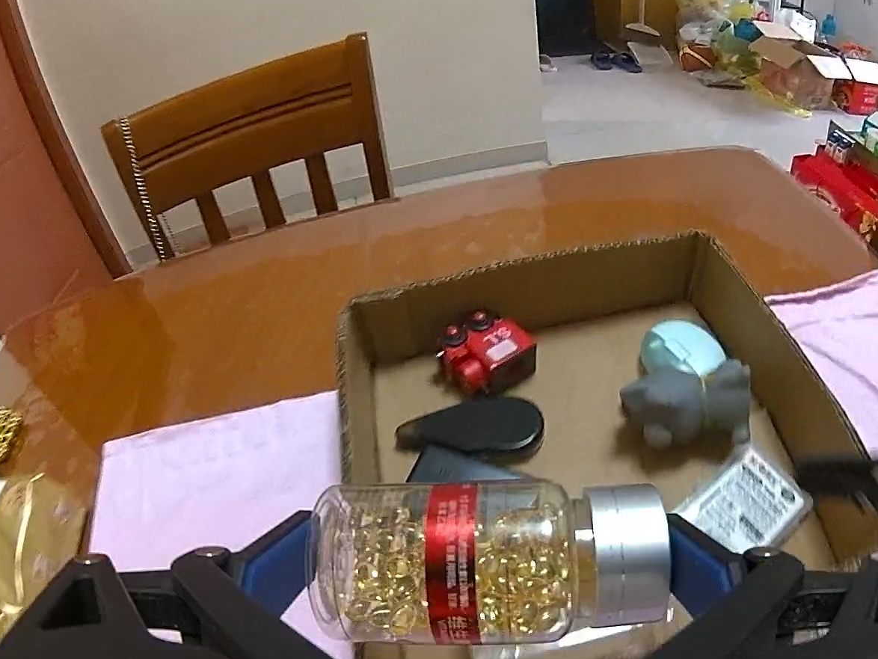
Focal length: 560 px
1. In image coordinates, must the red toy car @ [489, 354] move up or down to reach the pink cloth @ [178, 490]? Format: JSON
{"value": "down"}
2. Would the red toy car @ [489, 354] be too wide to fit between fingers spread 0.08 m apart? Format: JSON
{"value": false}
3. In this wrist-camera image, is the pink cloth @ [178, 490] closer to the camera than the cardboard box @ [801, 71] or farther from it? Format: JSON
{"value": "closer"}
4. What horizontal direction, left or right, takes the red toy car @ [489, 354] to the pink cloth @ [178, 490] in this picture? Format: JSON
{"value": "left"}
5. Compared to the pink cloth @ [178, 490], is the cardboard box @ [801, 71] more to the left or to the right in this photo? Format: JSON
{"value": "right"}
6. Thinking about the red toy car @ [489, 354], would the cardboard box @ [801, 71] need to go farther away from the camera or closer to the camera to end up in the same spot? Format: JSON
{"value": "closer"}
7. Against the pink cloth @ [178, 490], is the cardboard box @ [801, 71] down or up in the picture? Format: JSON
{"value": "up"}
